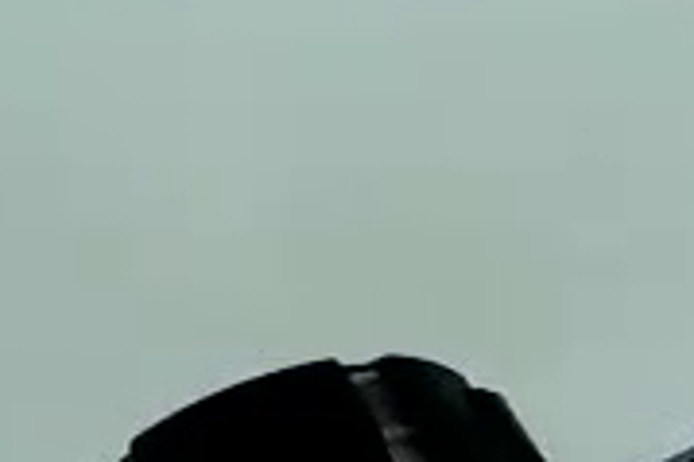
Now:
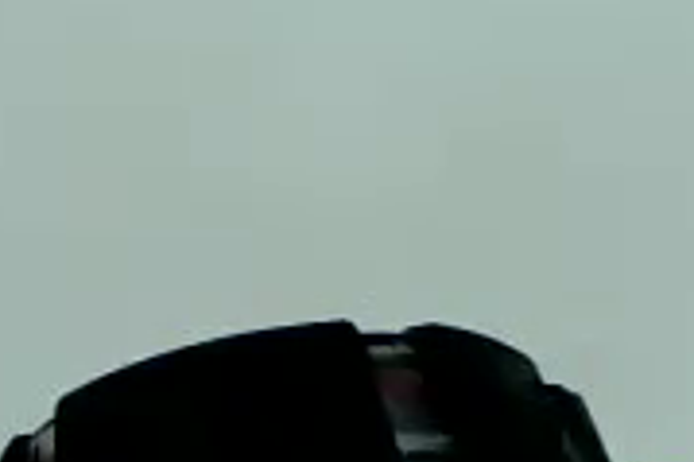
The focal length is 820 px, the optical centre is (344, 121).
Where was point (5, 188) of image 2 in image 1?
out of view
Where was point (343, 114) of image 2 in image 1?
[278, 191]
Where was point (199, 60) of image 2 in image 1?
[143, 152]
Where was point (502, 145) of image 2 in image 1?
[419, 204]
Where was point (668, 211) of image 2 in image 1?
[570, 246]
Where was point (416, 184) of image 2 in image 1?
[351, 246]
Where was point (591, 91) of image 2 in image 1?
[491, 148]
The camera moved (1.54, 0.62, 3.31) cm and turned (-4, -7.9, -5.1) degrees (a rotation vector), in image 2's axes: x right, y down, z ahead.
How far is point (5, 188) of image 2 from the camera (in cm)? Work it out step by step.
In image 1: out of view, so can't triangulate
Estimated depth ≈ 20.8 cm
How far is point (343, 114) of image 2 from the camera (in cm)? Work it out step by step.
In image 1: (278, 191)
Lens distortion: small
Without the rotation = (278, 191) rotated by (4, 7.9, 5.1) degrees = (388, 132)
Parallax in x = 388 - 343 = 45 px
Pixels from centre = 388 - 344 = 44 px
Depth = (focal length · move right - pixels from centre · move ahead) / parallax = (820 · 1.54 - 44 · 3.31) / 45 = (1262.8 - 145.64) / 45 = 1117.16 / 45 = 24.8 cm
